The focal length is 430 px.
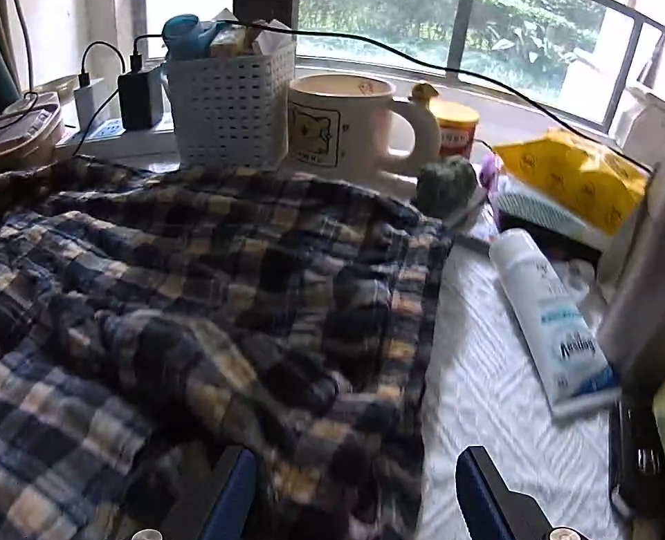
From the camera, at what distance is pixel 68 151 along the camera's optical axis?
408mm

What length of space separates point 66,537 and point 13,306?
0.491 feet

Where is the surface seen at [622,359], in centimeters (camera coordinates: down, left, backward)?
(4.3, -16.1, -19.3)

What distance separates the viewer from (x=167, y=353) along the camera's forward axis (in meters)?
0.152

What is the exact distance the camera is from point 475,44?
63.17 inches

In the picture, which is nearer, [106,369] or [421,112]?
[106,369]

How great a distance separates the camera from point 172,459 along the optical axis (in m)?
0.135

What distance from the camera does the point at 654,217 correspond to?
0.166 meters

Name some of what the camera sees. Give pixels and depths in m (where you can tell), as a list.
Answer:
- white basket (228, 108): 0.332 m
- pants (137, 304)
- yellow bag (572, 178): 0.283 m
- big mug (344, 116): 0.335 m

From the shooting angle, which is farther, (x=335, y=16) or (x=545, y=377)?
(x=335, y=16)

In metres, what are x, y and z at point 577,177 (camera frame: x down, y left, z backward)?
(-0.078, -0.181, -0.280)

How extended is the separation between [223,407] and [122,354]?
2.01 inches

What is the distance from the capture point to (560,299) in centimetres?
21.9

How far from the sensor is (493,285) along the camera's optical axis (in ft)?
0.866

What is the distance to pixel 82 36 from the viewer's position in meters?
1.563

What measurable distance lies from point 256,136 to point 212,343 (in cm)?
23.4

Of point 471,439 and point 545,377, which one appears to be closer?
point 471,439

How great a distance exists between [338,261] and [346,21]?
1.799 metres
